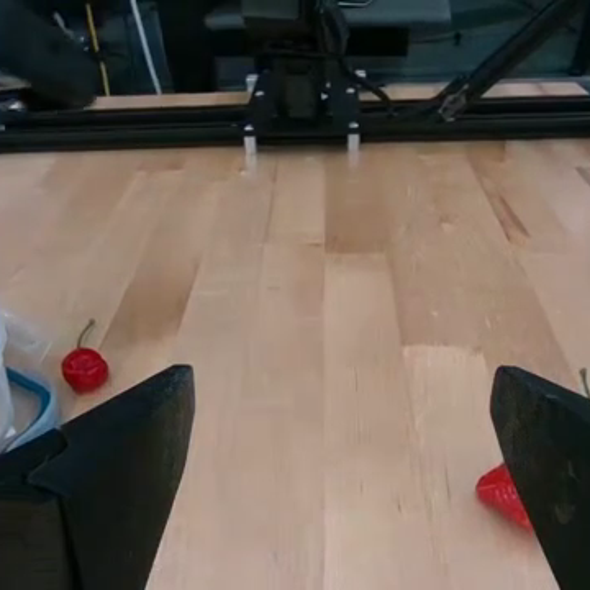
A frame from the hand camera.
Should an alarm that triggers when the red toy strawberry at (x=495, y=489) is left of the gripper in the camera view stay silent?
yes
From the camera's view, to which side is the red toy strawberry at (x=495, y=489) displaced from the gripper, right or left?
right
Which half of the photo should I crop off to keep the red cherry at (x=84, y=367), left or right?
right
